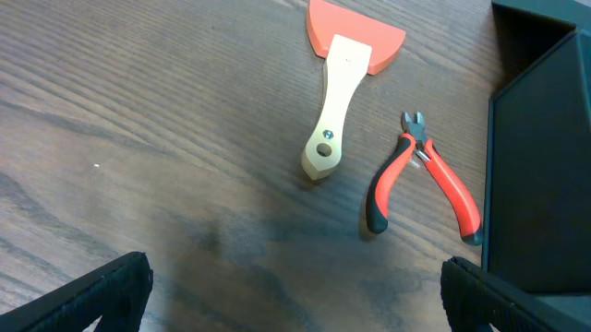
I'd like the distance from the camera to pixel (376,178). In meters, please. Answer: 0.209 m
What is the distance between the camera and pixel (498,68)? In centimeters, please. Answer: 29.7 cm
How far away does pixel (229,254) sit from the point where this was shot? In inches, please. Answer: 6.9 in
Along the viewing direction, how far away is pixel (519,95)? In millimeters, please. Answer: 235 mm
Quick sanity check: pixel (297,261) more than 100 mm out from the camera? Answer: yes
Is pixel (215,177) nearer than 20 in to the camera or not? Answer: yes
